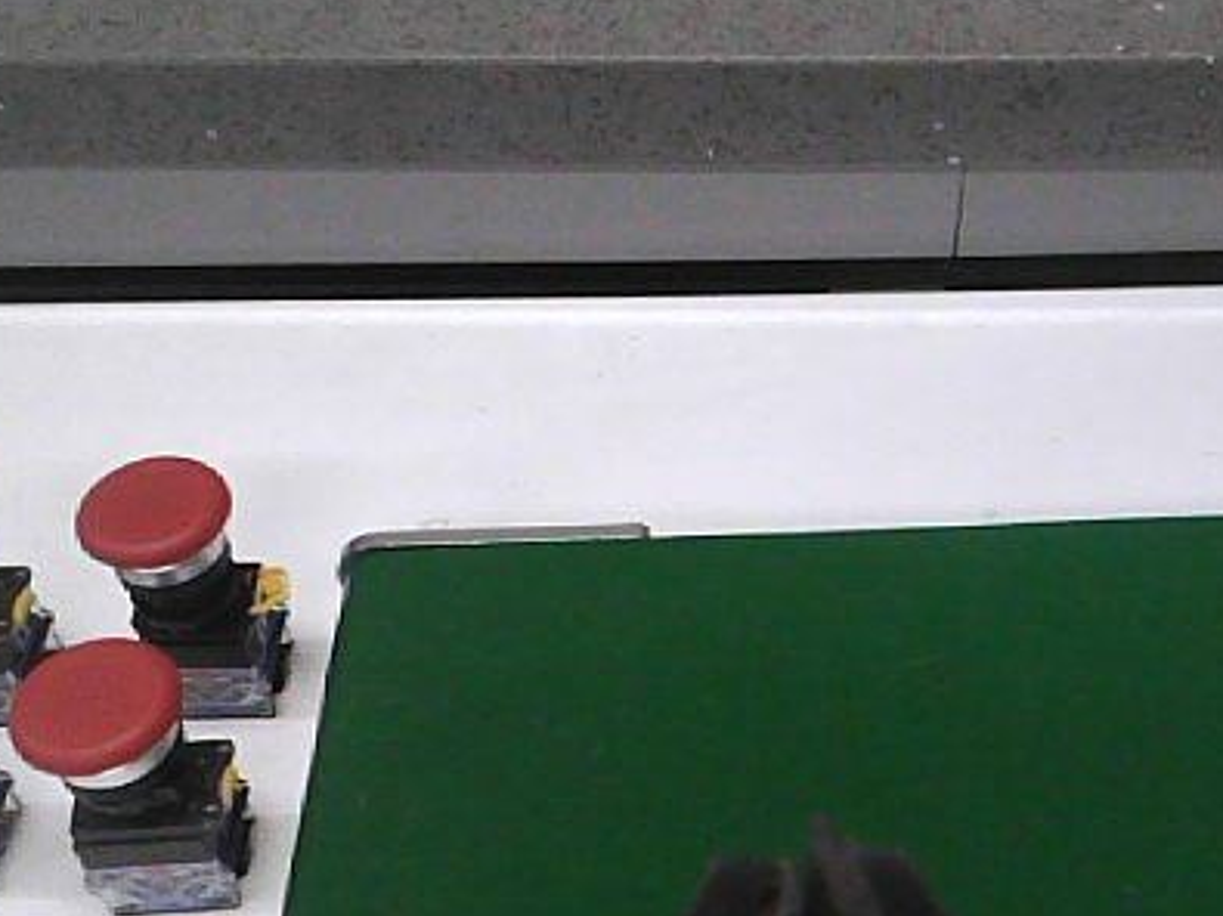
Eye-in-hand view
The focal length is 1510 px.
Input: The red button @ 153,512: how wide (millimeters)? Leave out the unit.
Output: 37
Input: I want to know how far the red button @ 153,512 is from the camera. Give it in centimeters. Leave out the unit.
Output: 39.1
